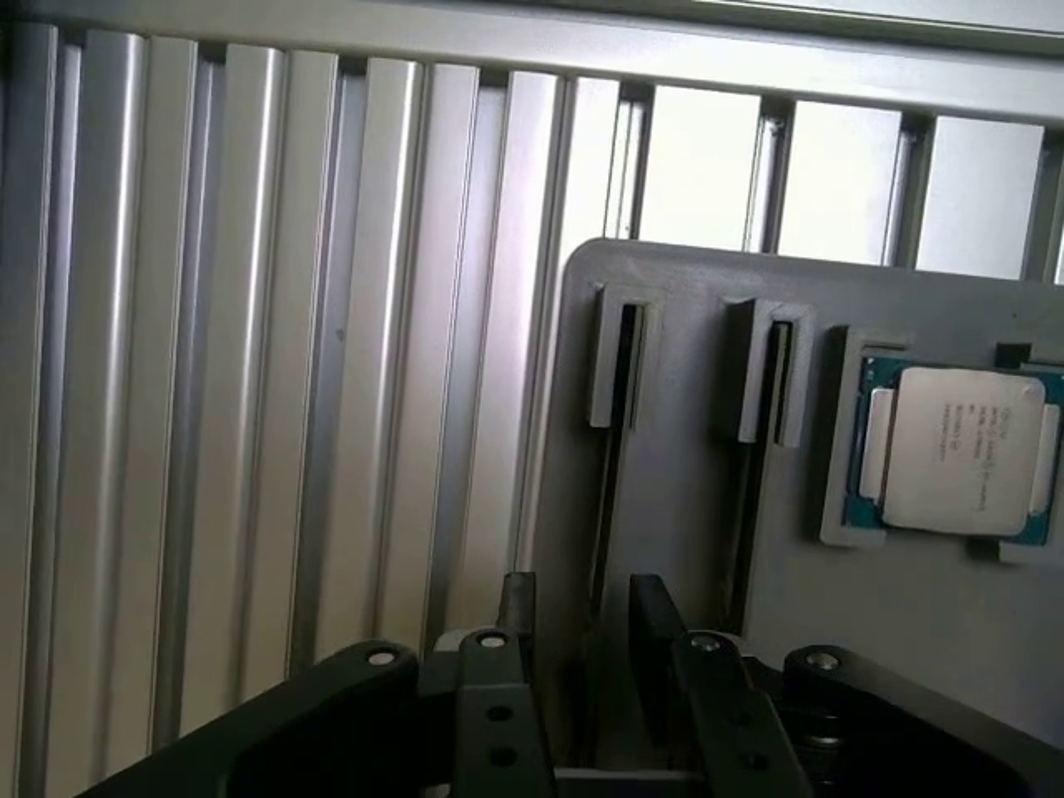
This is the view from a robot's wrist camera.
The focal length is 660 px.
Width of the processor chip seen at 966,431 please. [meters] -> Around 0.04 m, I'd say.
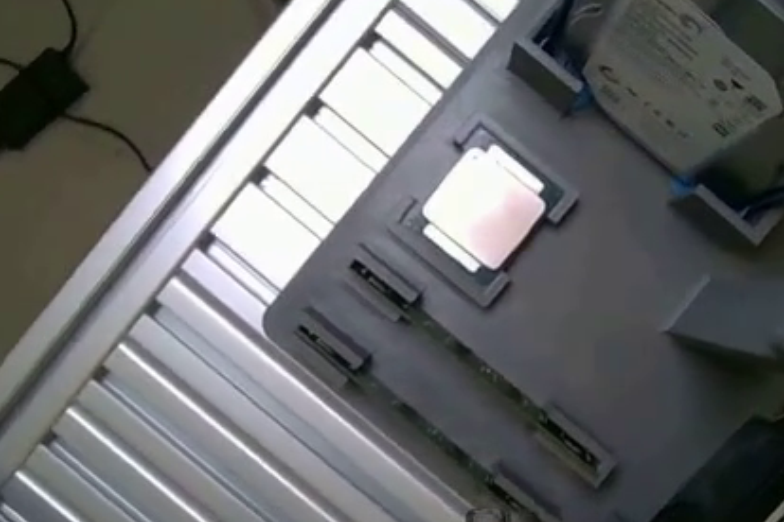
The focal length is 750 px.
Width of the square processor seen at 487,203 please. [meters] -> Around 0.04 m, I'd say.
